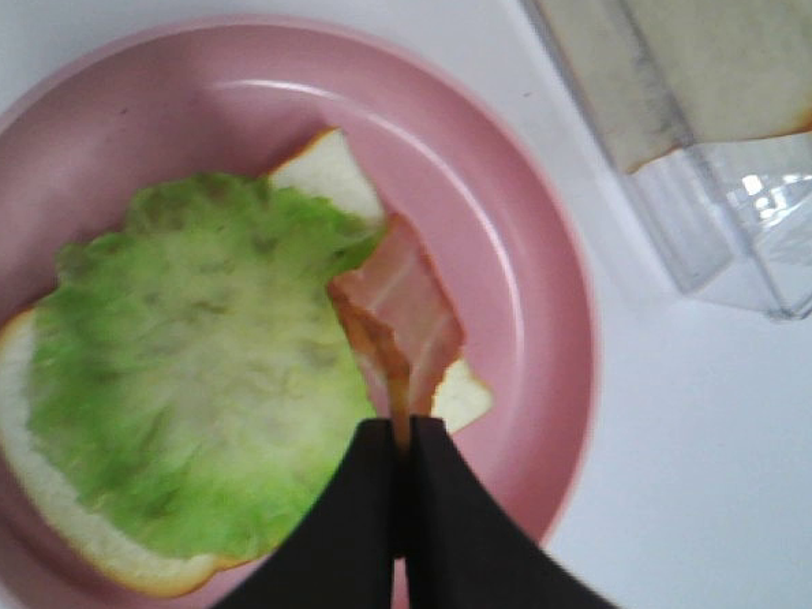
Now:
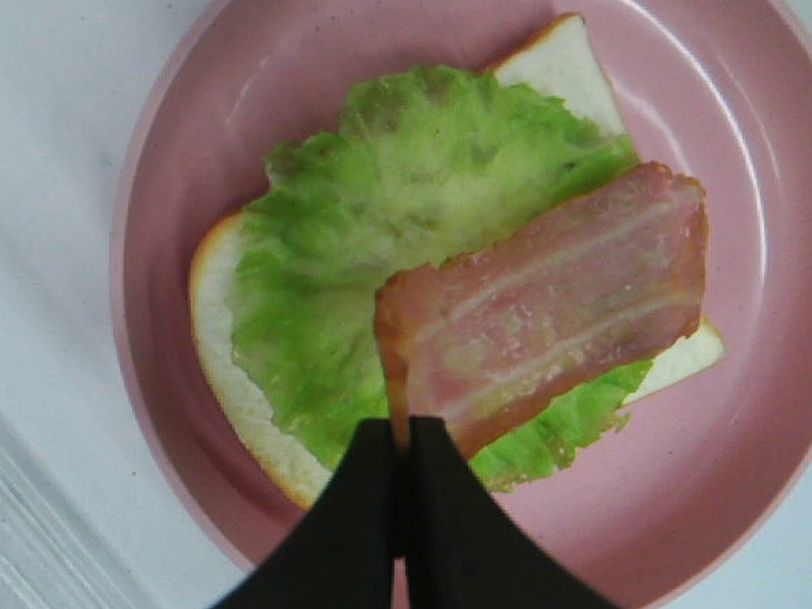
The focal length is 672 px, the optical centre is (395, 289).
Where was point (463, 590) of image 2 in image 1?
on the gripper
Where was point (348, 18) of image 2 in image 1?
[140, 134]
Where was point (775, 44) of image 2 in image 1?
[499, 150]
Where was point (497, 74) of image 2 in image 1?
[271, 178]
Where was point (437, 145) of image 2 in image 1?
[221, 240]
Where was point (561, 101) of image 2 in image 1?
[328, 200]
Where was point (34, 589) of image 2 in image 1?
out of view
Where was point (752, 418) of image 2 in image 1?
[524, 456]
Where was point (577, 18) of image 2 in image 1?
[337, 132]
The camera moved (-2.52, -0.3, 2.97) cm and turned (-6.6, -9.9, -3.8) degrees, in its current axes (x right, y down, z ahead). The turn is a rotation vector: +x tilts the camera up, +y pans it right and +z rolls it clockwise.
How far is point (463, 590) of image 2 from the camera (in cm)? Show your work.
Same point in image 1: it moves with the camera, so can't triangulate
Estimated depth: about 6.8 cm
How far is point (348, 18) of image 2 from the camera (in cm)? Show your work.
Same point in image 1: (140, 134)
Lens distortion: small
With the camera's turn undone = (140, 134) rotated by (6.6, 9.9, 3.8) degrees = (273, 47)
Parallax in x = 273 - 348 = -75 px
Pixels from centre = 273 - 395 = -122 px
Depth = (focal length * move right - pixels from centre * move ahead) / parallax = (672 * (-2.52) - (-122) * 2.97) / (-75) = (-1693.44 - (-362.34)) / (-75) = -1331.1 / (-75) = 17.7 cm
